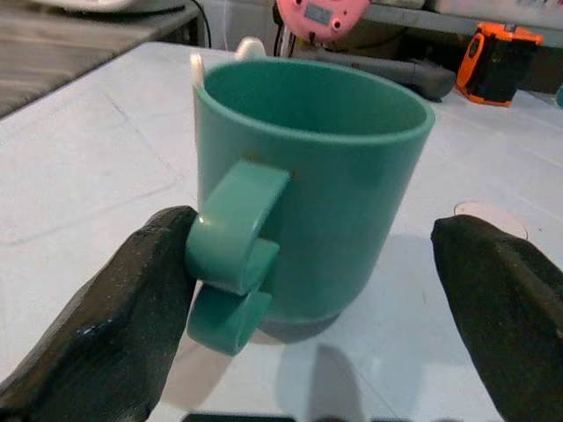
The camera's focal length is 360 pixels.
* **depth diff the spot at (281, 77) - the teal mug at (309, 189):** 0.056 metres.
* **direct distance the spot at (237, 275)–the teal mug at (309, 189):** 0.031 metres.
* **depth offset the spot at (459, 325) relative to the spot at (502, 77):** -0.363 metres.
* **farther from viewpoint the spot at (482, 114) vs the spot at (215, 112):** The spot at (482, 114).
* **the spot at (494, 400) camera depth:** 0.073 metres.
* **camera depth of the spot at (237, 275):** 0.079 metres.
